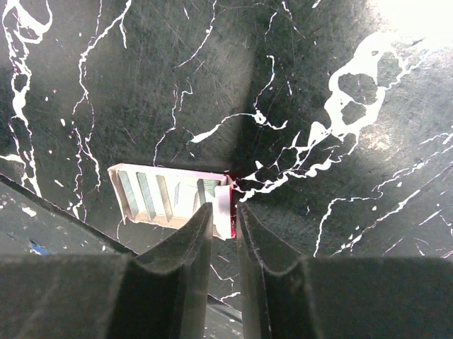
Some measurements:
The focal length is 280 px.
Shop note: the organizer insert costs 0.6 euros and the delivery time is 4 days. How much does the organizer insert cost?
The organizer insert costs 0.6 euros.
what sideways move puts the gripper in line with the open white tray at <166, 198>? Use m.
Roughly 0.036 m left.
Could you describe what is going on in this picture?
Two dark gripper fingers are at the end of a pale, shallow rectangular object with ribbed or slotted sections and a red edge. It is over a glossy black surface with white marble-like veins, and light reflects in the upper right corner.
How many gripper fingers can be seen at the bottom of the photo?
There are two gripper fingers.
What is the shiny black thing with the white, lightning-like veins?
A marble-patterned surface
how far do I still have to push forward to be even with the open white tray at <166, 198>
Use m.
0.018 m more.
